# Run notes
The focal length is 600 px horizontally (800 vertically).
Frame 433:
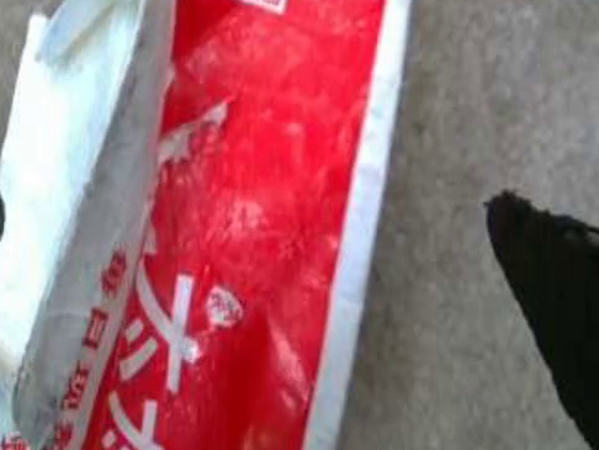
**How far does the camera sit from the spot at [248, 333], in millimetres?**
141

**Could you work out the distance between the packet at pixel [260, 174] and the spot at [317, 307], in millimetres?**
27

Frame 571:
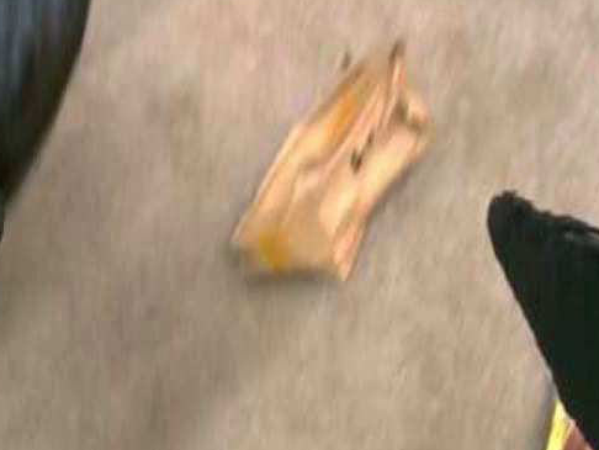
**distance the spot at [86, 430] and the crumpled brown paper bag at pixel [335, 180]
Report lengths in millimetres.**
232

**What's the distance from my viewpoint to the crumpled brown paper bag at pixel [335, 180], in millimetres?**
475

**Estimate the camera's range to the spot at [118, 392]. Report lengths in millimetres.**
422

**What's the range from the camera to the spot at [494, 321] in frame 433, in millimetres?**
166

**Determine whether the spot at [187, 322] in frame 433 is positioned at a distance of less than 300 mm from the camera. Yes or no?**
Yes

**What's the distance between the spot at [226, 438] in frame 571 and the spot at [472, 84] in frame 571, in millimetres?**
337

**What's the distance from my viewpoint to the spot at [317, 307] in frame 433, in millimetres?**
145

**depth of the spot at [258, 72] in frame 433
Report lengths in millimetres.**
147

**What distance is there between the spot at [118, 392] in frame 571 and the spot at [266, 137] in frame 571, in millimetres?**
211

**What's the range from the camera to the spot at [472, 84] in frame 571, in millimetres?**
583

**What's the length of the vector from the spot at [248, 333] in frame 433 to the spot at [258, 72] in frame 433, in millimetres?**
48

